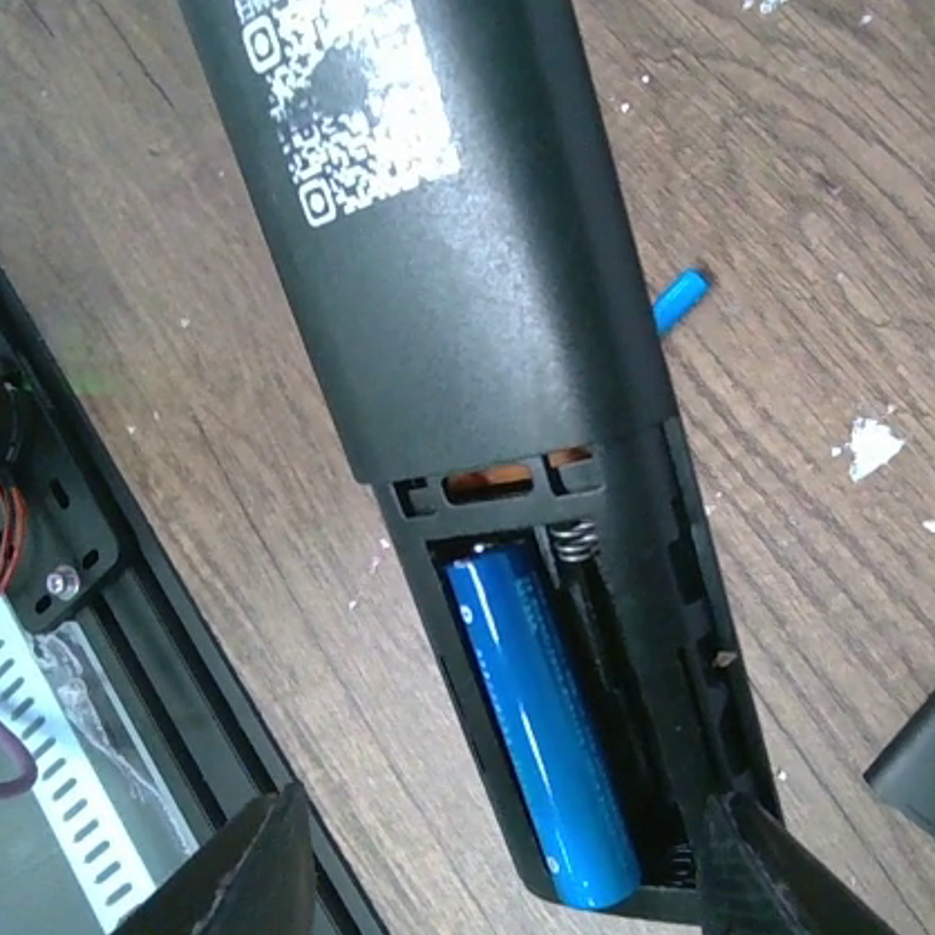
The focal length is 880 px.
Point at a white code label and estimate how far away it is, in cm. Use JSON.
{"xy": [343, 61], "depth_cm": 7.8}
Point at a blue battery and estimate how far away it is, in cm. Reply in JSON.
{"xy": [497, 587], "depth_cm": 9.7}
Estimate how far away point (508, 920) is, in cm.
33.1
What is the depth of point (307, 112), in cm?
8.1
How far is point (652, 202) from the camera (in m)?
0.32
